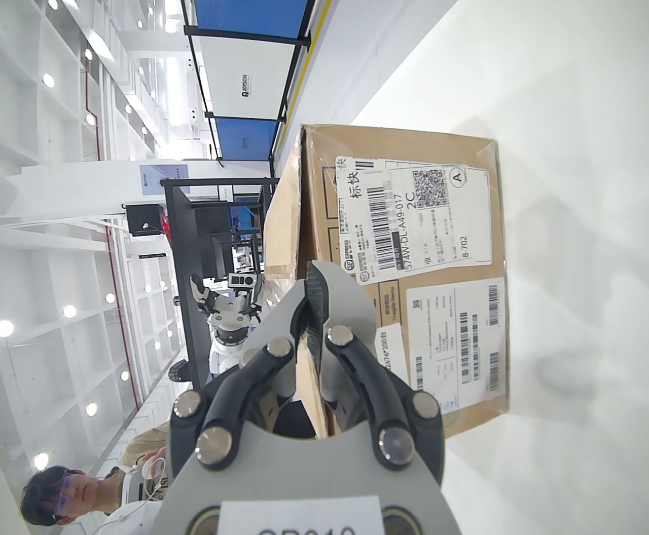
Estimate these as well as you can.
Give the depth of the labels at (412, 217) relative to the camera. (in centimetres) 17.7 cm
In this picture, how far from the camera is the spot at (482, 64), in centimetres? 18.8 cm
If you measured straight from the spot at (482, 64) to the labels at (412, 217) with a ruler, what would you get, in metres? 0.151 m
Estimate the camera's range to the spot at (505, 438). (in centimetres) 21.8 cm
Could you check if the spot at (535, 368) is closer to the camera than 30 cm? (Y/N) Y
